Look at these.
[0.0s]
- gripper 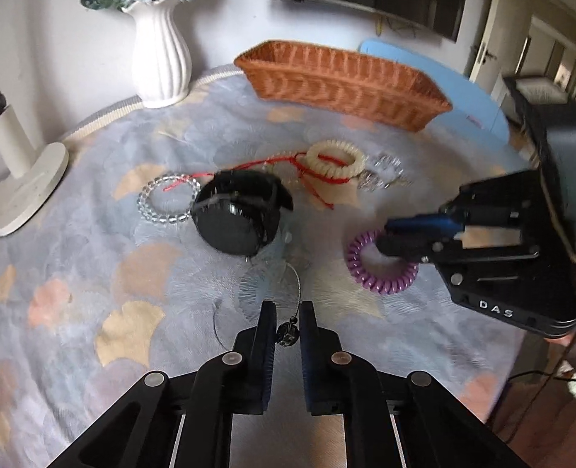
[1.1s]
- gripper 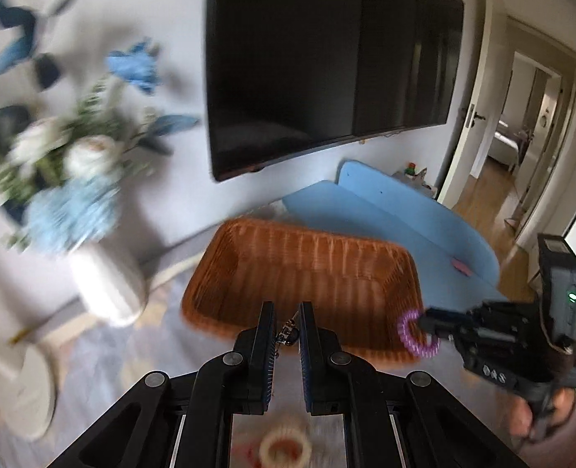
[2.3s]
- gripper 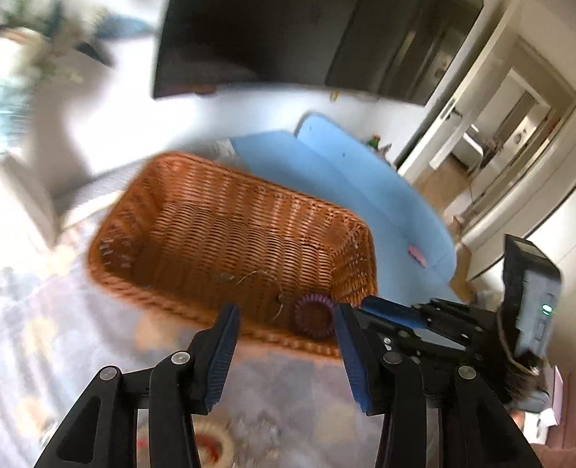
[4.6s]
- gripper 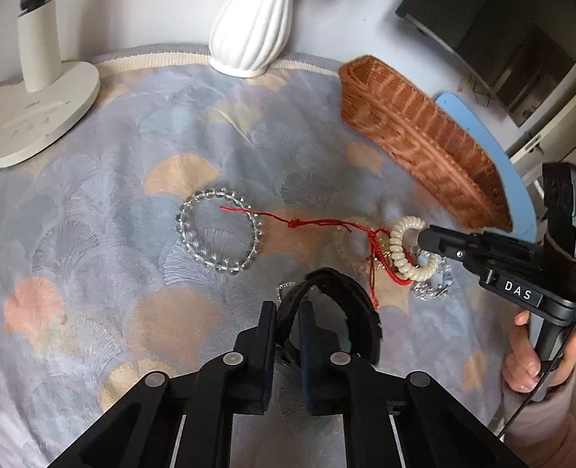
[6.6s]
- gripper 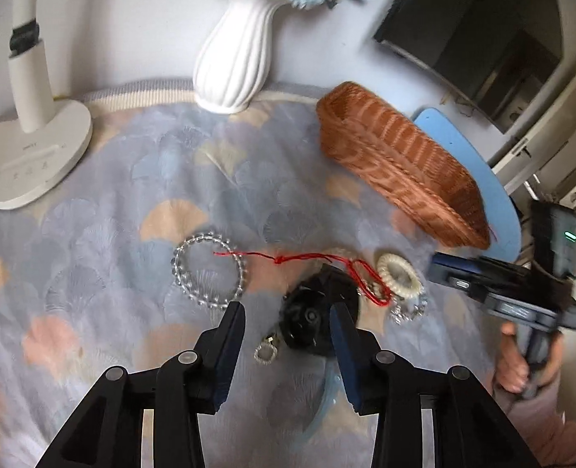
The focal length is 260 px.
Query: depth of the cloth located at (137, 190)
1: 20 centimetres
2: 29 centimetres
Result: 1
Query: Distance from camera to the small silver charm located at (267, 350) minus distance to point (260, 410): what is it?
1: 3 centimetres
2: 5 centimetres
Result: 1
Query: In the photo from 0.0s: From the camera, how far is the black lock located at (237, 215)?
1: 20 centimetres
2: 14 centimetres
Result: 2
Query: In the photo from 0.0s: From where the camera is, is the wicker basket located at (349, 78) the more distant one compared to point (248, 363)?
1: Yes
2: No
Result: 1
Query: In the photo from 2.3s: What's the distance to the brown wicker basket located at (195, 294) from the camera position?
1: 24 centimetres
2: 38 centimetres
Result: 1
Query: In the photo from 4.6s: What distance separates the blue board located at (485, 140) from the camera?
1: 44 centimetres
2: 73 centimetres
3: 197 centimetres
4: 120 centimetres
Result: 1
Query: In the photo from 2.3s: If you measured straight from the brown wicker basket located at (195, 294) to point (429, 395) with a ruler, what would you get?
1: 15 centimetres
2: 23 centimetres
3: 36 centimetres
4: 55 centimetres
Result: 2
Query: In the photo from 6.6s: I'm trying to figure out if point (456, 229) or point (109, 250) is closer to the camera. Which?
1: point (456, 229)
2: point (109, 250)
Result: 2
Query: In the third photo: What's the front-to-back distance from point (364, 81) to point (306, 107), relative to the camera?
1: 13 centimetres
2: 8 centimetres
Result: 1
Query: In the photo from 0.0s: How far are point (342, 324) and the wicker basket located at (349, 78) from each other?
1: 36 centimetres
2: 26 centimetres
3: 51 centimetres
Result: 2
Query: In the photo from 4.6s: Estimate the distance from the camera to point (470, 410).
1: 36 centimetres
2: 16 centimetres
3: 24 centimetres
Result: 2
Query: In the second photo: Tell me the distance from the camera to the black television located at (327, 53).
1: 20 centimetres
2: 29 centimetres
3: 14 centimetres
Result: 2
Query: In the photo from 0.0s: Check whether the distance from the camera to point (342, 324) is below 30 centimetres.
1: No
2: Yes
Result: 2
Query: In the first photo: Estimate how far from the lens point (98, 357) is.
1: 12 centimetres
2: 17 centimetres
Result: 1
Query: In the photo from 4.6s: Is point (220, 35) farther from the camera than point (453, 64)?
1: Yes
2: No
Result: 2
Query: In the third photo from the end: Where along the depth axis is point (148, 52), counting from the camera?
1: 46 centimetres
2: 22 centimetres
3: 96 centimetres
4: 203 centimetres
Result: 2
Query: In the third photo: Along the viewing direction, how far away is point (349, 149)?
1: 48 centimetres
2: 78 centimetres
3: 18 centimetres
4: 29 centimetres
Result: 1
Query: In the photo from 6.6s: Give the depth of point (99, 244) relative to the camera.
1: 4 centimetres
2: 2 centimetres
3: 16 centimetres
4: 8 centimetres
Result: 3
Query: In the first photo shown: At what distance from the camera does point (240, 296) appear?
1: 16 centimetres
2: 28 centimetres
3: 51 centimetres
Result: 1
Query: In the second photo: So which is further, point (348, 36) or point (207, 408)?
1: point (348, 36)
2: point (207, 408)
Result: 1
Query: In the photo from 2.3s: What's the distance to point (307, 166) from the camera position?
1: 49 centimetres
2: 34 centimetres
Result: 1
